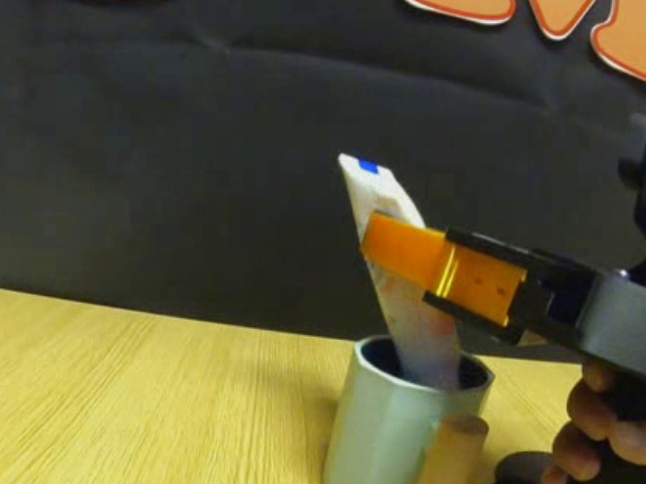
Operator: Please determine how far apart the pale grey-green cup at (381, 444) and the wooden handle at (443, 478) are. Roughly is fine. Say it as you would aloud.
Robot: five centimetres
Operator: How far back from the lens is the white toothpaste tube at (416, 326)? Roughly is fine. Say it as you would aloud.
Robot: twenty-four centimetres
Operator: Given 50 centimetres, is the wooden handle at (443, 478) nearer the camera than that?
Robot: yes
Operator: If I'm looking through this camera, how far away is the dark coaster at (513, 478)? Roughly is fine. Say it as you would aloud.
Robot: twenty-nine centimetres
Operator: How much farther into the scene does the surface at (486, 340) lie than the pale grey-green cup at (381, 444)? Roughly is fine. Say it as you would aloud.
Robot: thirty-five centimetres
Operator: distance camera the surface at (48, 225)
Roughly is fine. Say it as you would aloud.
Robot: fifty-one centimetres
